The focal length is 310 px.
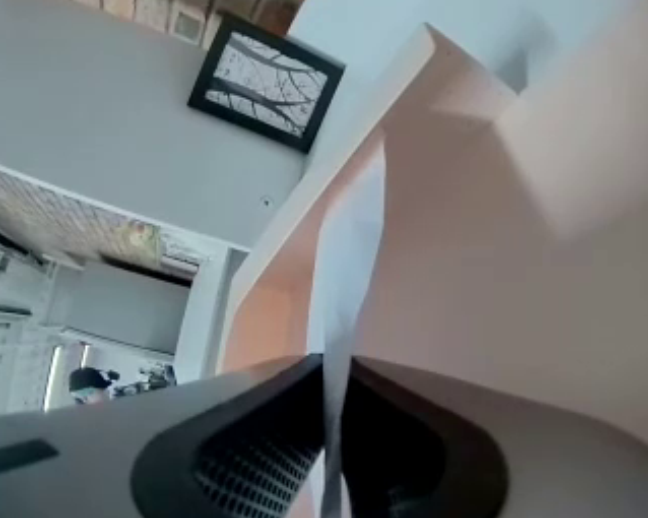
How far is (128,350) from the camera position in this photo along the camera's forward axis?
6.362ft

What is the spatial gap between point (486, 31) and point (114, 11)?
1.727 feet

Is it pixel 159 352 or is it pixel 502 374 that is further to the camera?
pixel 159 352

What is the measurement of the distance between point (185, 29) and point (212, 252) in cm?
75.0

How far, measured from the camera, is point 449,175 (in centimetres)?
13.3

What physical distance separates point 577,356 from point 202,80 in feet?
1.234

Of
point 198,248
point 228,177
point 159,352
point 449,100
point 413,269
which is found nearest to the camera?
point 449,100

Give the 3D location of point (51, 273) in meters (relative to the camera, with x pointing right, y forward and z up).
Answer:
(-2.595, 2.417, -0.228)

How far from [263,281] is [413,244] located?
0.285ft

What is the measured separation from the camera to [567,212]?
0.085 m

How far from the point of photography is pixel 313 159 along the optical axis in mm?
345

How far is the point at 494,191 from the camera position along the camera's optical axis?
4.44 inches

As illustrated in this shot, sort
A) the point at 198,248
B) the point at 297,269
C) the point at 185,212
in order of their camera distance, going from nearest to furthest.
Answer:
the point at 297,269
the point at 185,212
the point at 198,248

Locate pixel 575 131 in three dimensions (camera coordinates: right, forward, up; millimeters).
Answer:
(89, 83, 42)

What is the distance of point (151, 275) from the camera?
2.182 m

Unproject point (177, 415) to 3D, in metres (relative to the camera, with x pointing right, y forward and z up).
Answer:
(-0.036, 0.071, -0.040)

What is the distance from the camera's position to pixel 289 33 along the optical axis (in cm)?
29.1

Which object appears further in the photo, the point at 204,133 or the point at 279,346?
the point at 204,133

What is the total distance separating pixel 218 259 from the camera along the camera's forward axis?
0.973 metres

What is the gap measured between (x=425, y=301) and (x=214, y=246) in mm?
918

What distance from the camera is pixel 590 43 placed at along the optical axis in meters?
0.077

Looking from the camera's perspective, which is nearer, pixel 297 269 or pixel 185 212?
pixel 297 269

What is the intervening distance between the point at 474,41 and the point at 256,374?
199mm
